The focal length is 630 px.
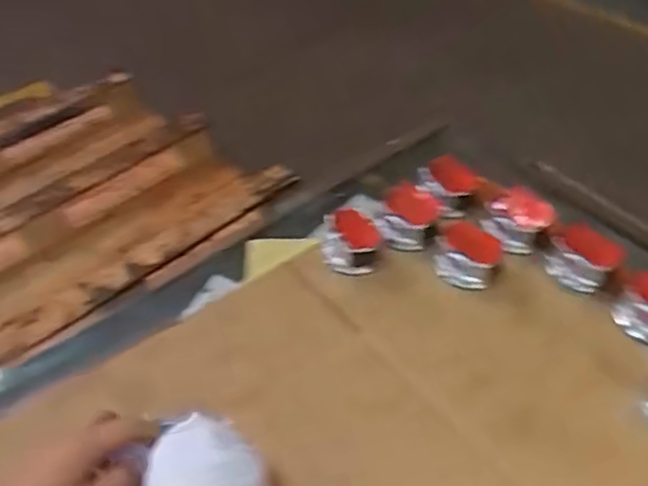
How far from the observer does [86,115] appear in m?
2.20

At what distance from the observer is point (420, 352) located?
2.044ft

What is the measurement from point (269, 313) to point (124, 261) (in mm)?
938

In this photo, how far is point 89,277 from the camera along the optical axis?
152.8 centimetres

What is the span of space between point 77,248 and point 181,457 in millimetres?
1434

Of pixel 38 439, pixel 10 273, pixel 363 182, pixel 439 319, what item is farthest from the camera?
pixel 10 273

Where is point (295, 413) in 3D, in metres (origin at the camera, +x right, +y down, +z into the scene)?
(-0.026, 0.156, 0.579)

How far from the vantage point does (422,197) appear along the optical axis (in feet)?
2.41

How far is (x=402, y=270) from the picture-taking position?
69.7 cm

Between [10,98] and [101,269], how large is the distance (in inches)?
39.03

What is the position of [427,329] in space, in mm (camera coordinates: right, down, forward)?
(107, 89, 643)

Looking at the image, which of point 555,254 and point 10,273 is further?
point 10,273

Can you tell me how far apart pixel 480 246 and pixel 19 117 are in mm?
1868

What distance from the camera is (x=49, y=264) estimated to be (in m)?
1.67

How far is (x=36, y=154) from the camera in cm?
218.3

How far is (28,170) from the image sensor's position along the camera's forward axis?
77.75 inches

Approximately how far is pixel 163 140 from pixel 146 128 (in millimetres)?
123

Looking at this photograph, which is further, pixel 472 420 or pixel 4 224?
pixel 4 224

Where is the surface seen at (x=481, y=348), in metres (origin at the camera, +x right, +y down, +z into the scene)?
(0.158, 0.106, 0.623)

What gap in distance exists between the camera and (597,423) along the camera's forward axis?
0.56 m

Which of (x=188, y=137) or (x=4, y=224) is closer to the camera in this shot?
(x=4, y=224)

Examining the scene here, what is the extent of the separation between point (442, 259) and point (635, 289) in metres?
0.20

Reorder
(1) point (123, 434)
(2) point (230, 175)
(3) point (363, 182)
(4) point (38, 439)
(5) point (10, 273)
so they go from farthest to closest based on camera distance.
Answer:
1. (2) point (230, 175)
2. (5) point (10, 273)
3. (3) point (363, 182)
4. (4) point (38, 439)
5. (1) point (123, 434)
